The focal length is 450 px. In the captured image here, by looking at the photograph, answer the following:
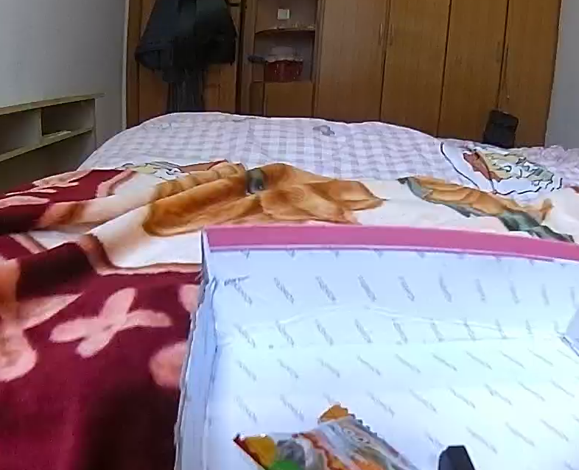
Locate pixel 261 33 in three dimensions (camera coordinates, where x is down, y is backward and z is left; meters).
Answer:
(-1.473, -3.055, 0.246)

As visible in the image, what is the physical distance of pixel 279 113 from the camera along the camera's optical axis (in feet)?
9.913

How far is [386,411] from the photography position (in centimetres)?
24.4

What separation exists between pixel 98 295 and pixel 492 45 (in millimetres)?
2994

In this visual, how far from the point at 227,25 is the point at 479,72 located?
5.669 ft

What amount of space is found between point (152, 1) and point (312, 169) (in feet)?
9.892

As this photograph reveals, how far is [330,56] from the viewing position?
270.0cm

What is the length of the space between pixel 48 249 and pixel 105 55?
2.952 m

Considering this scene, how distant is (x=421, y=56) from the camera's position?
2.671 meters

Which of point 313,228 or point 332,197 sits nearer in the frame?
point 313,228

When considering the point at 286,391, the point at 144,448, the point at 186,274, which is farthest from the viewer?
the point at 186,274

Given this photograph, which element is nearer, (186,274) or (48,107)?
(186,274)

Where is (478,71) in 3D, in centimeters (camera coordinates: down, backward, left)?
(-114.5, -267.6, -117.3)

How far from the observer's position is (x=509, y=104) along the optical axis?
2.731m

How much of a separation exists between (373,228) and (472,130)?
9.440 feet

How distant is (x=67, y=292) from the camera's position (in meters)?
0.380

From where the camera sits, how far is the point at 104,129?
295.5 cm

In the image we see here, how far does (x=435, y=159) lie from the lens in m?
0.919

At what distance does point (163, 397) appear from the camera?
247mm

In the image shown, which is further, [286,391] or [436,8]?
[436,8]

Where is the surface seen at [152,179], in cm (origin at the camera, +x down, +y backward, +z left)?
(-9.4, -68.9, 21.5)

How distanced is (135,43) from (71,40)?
900mm

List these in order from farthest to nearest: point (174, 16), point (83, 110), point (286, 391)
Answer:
1. point (174, 16)
2. point (83, 110)
3. point (286, 391)
